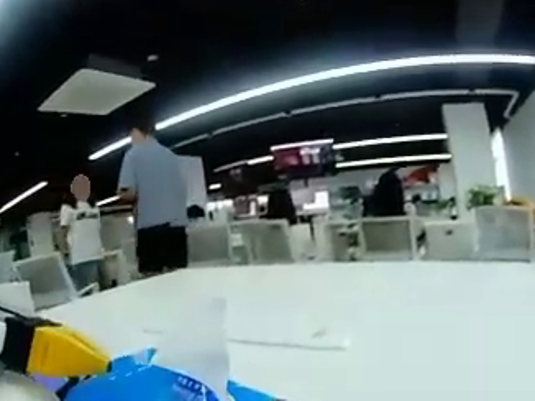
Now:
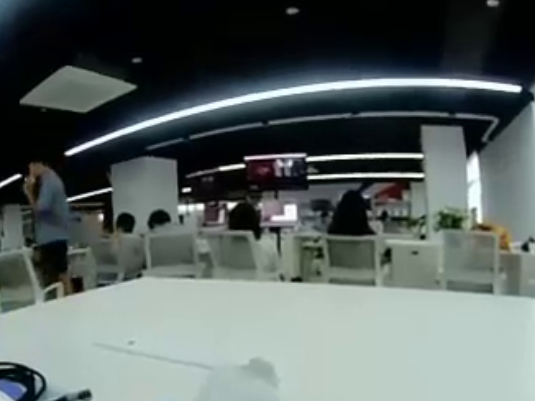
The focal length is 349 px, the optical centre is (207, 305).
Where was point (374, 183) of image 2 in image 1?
[402, 167]
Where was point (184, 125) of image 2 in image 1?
[206, 121]
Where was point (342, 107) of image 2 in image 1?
[362, 91]
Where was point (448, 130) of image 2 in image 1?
[470, 107]
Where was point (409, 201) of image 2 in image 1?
[437, 183]
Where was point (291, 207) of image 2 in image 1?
[322, 195]
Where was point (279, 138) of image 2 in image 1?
[303, 127]
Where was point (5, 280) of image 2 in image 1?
[38, 285]
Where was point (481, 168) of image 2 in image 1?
[506, 144]
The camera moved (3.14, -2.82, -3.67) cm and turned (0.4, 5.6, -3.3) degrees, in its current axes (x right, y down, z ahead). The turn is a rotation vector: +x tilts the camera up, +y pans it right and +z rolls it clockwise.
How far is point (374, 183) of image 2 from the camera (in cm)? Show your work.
Same point in image 1: (402, 167)
Lens distortion: too large to triangulate
Depth by eye ≈ 487.4 cm
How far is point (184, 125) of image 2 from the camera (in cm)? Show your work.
Same point in image 1: (206, 121)
Lens distortion: too large to triangulate
Depth by eye ≈ 473.4 cm
